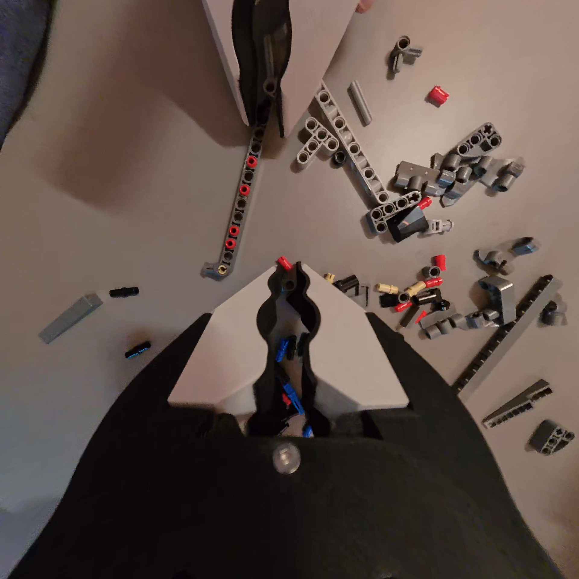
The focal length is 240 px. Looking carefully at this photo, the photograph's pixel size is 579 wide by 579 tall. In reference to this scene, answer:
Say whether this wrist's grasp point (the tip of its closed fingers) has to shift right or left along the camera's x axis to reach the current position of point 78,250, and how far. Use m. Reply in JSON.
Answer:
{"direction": "left", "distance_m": 0.134}

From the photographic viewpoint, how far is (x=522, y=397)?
0.164 m

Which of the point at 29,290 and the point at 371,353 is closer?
the point at 371,353

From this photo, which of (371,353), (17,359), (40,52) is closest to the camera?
(371,353)

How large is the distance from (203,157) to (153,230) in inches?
2.15

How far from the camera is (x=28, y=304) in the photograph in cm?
15.9

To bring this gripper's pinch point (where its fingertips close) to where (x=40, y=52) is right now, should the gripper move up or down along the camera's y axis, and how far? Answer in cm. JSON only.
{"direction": "up", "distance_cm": 12.0}

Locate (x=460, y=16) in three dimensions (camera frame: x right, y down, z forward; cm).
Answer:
(9.6, -15.3, 13.6)

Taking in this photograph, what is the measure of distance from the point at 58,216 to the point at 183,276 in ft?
0.276

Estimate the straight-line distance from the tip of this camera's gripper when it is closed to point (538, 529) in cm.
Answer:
26.9

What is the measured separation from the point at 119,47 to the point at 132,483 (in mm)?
209

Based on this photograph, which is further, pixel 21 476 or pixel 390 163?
pixel 21 476

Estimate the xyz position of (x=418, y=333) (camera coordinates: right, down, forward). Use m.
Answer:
(0.086, 0.029, 0.162)

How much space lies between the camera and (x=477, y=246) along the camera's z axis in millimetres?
154

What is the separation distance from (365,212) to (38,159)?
20.1cm

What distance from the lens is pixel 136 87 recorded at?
0.141 m

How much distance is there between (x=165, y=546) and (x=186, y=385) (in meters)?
0.033

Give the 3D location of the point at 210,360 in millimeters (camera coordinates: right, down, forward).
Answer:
(-24, 22, 75)

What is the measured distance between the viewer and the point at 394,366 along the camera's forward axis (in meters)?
0.074

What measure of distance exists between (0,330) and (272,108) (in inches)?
8.90

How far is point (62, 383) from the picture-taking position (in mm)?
167

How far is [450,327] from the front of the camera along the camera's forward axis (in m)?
0.154

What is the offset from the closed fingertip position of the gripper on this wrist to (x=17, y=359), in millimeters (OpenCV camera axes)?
(-184, 62, 11)

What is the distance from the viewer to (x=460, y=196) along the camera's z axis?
5.74 inches

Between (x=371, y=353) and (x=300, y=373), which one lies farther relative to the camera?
(x=300, y=373)

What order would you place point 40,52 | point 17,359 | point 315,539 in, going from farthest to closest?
point 17,359
point 40,52
point 315,539

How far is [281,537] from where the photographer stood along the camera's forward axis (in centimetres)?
4.0
